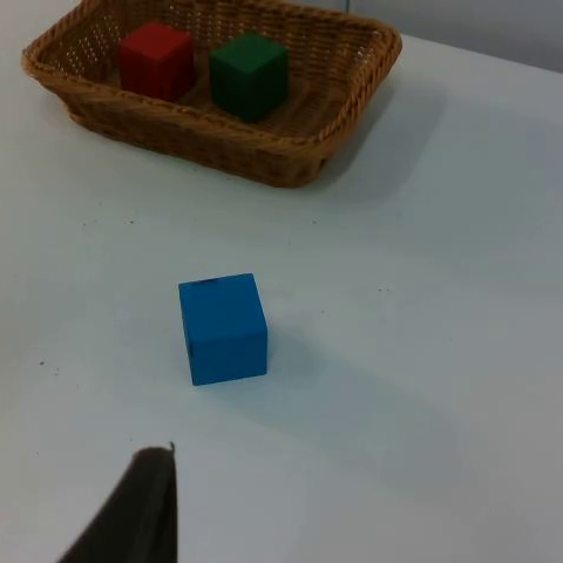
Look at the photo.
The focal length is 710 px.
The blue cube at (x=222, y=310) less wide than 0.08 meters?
Yes.

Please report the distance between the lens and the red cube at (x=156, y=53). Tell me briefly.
In this image, the depth of the red cube at (x=156, y=53) is roughly 0.619 meters.

